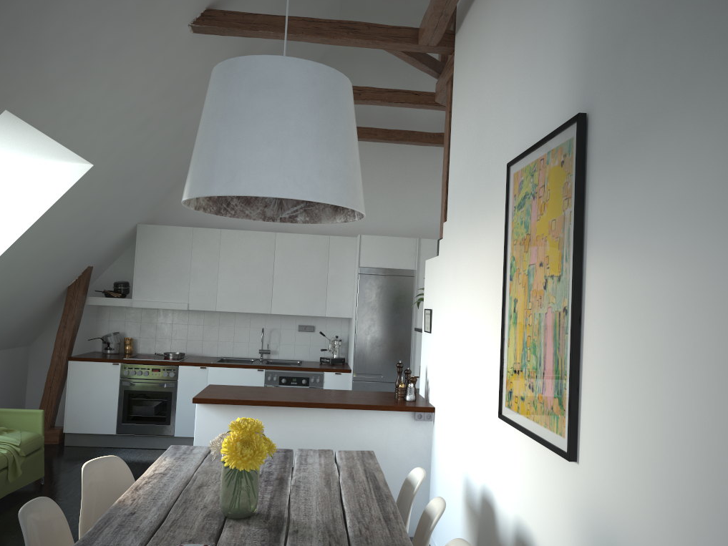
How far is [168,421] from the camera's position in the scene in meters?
6.58

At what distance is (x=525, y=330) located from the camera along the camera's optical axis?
2609 millimetres

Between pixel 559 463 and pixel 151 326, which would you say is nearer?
pixel 559 463

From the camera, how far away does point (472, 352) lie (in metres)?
3.53

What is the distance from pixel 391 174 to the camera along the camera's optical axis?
301 inches

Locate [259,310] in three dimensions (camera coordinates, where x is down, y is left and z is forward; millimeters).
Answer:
(417, 1149, 6984)

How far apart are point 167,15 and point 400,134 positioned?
140 inches

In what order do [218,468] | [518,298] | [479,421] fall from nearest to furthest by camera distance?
[518,298] → [218,468] → [479,421]

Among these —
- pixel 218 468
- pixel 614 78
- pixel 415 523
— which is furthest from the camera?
pixel 415 523

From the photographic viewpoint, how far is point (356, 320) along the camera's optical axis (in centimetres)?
677

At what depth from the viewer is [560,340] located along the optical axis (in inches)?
88.2

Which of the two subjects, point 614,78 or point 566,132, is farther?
point 566,132

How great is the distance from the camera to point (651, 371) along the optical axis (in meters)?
1.69

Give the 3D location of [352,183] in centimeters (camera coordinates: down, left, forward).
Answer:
(-32, 4, 229)

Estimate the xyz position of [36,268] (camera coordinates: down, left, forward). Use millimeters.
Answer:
(-38, 2898, 5616)

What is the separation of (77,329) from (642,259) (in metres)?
6.35

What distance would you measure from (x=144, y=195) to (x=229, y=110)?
14.9 feet

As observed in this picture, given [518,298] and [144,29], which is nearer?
[518,298]

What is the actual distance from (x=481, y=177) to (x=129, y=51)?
2.40 m

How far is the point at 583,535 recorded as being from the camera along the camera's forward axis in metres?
2.03

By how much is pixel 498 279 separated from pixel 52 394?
5380mm

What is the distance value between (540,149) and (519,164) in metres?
0.26

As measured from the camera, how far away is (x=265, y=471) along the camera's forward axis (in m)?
3.08
